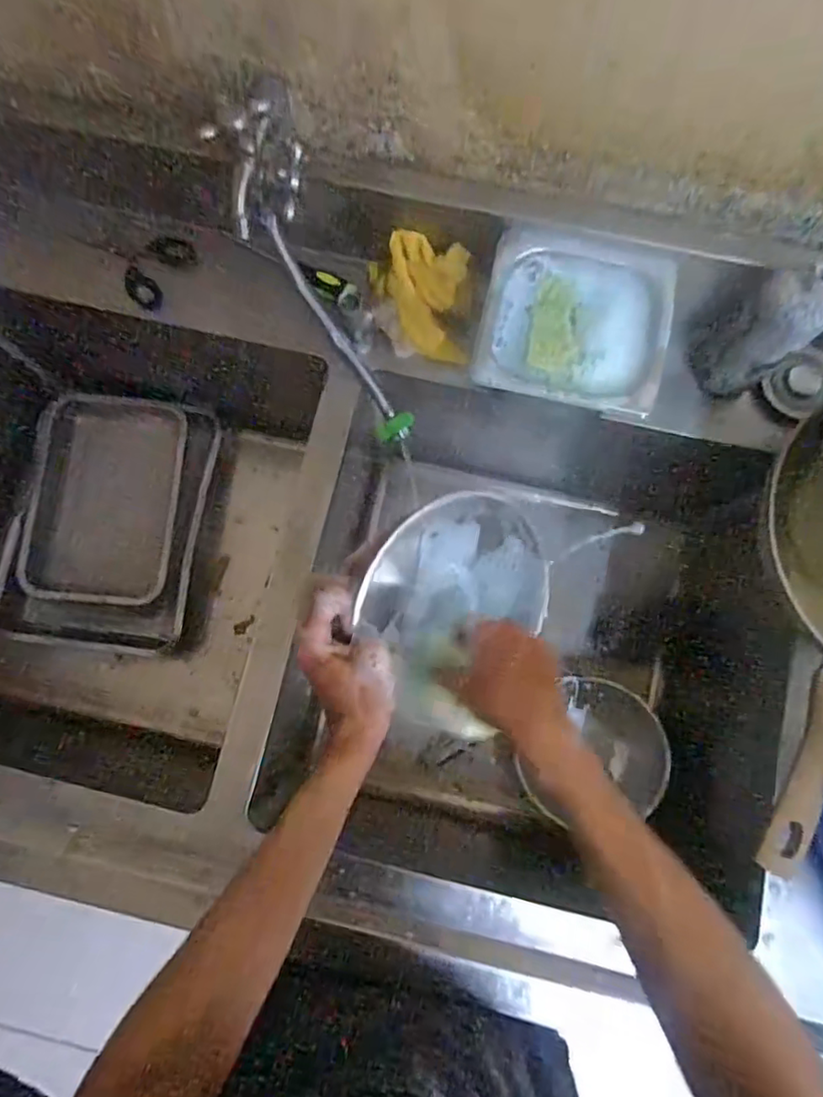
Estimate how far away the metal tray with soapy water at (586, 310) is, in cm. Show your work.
Edge pixels: (484, 302), (669, 342)
Physical size ≈ 18.3 cm
Size in the image = √((669 - 484)² + (342 - 302)²) = 189 px
Focal length ≈ 600 px
Depth = focal length × physical size / size in the image = 600 × 18.3 / 189 = 58.1 cm
